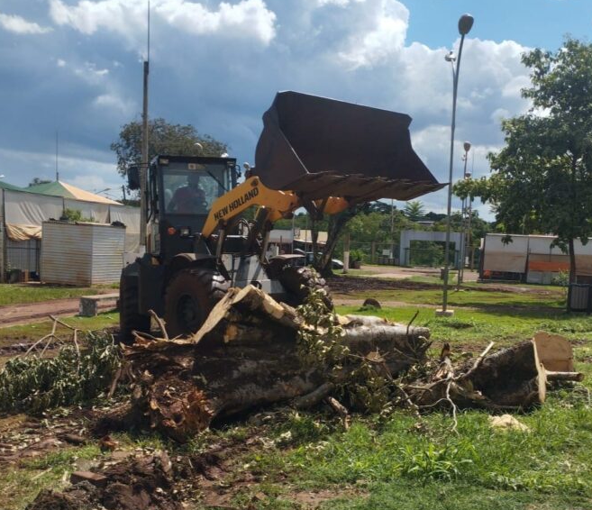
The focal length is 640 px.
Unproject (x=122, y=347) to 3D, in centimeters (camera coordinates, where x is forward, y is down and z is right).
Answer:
(666, 97, -183)

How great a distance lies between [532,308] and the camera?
21.4 m

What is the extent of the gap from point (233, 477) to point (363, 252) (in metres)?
56.9

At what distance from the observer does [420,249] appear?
59636mm

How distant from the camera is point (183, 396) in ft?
19.1

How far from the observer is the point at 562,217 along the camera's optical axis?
21637mm

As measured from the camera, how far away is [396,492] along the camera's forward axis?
168 inches

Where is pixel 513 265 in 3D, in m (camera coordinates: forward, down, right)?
(40.71, 0.66, 13.76)

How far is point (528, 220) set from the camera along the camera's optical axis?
23662 millimetres

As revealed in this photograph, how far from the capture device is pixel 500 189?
932 inches

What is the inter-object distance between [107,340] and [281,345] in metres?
2.64

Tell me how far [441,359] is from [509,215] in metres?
16.9

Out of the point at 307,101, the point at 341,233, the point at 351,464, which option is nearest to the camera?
the point at 351,464

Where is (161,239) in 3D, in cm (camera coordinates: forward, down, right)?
(1023, -25, -216)

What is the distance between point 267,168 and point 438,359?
10.2ft

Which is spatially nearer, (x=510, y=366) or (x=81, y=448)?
(x=81, y=448)

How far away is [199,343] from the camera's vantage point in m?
6.26

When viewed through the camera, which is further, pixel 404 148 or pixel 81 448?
pixel 404 148

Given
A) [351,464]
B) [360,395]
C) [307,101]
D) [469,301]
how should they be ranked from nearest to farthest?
[351,464] → [360,395] → [307,101] → [469,301]

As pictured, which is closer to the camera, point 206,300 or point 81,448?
point 81,448

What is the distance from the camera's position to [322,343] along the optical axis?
6345mm

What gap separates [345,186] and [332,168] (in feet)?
1.58

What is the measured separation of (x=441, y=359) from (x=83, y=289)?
64.2ft
